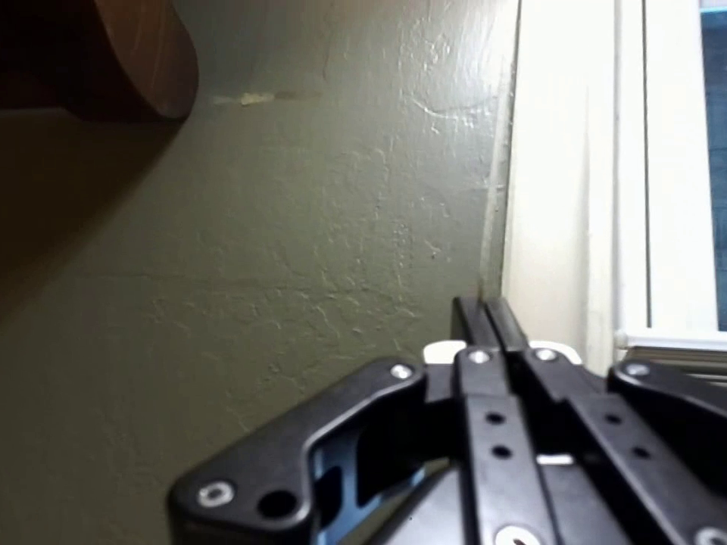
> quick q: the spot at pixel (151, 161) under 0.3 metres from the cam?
No.
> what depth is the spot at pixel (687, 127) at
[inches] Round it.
Approximately 13 inches.
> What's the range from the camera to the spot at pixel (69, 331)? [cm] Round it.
Approximately 35 centimetres.
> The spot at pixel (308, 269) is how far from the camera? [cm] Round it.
Approximately 32 centimetres.
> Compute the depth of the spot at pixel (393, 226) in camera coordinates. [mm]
Approximately 315 millimetres.
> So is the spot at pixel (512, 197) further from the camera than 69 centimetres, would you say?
No.
